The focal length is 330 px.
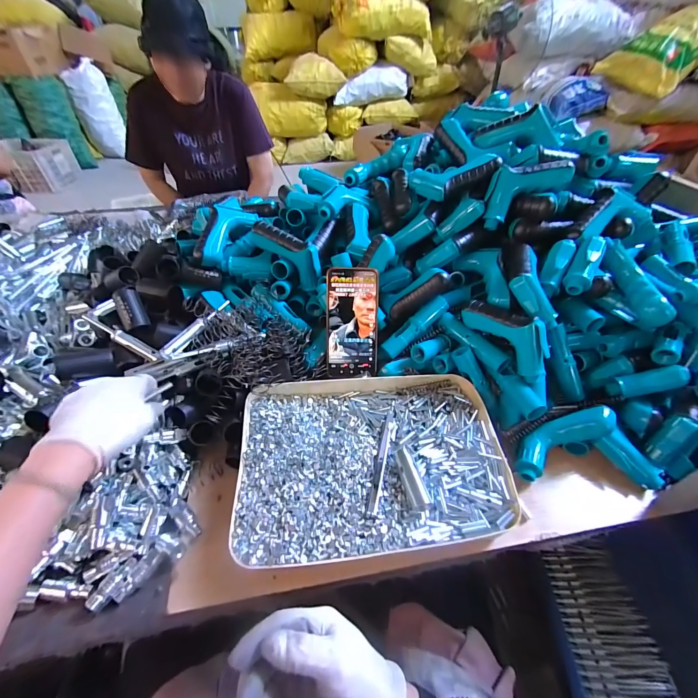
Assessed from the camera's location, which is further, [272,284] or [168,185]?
[168,185]

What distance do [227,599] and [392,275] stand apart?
0.487m

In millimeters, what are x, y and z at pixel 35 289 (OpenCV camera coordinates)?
(-669, -127, 713)

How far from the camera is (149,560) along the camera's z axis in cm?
38.5

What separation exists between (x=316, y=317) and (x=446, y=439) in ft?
0.919

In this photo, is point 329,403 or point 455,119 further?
point 455,119

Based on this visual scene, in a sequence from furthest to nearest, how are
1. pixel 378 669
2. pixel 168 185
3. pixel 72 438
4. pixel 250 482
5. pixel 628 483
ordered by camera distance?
pixel 168 185 → pixel 628 483 → pixel 250 482 → pixel 72 438 → pixel 378 669

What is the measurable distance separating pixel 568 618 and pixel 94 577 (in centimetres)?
68.3

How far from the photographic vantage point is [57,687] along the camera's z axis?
0.497 m

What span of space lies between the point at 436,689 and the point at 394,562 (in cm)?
19.2

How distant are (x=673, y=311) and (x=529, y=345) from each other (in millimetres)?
200

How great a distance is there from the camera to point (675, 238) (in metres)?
0.578

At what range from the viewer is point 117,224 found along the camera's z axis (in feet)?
3.400

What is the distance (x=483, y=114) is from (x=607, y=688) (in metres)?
0.922

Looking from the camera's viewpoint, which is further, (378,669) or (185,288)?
(185,288)

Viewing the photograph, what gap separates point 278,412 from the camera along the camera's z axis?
47.3cm

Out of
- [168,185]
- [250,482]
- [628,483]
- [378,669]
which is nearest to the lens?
[378,669]

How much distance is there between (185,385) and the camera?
49.0cm

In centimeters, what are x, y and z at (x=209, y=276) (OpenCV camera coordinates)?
(-23.1, -12.1, 55.6)

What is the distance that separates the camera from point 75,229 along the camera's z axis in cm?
100.5

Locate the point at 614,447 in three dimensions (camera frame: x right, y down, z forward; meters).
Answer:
(0.350, 0.130, 0.440)

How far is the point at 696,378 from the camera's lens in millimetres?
499

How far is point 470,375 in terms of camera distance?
1.621ft
